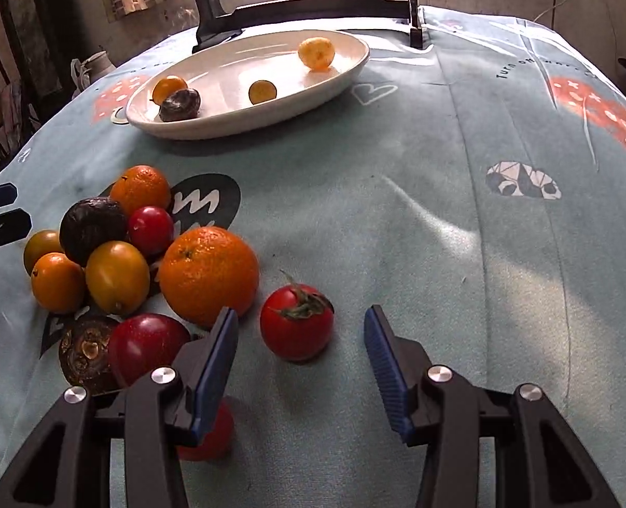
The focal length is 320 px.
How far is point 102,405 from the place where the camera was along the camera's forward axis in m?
0.065

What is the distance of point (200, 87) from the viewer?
0.319 metres

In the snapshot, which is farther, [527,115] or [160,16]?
[160,16]

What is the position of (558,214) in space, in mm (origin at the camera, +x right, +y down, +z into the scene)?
(140, -20, 141)

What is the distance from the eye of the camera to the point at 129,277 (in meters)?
0.139

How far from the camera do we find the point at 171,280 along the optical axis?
12.6cm

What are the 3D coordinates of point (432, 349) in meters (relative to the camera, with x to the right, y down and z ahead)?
(0.048, 0.039, 0.119)

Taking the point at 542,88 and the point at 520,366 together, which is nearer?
the point at 520,366

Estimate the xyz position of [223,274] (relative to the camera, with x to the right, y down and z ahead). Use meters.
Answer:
(-0.036, 0.009, 0.126)

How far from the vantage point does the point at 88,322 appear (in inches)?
5.05

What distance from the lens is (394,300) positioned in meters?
0.136

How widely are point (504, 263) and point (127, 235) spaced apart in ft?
0.654

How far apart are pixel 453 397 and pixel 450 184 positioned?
0.443 ft

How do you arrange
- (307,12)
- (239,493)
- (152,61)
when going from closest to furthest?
(239,493), (307,12), (152,61)

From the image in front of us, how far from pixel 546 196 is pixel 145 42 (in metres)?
1.559

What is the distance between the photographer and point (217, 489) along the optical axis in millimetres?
97

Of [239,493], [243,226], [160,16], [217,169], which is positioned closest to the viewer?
[239,493]

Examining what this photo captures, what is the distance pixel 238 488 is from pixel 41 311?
0.177 metres

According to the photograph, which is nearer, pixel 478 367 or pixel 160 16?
pixel 478 367

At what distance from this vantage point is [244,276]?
13.2 cm

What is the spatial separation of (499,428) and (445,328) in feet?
0.197

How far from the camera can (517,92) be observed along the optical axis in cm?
22.2

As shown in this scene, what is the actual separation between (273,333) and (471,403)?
0.246 ft
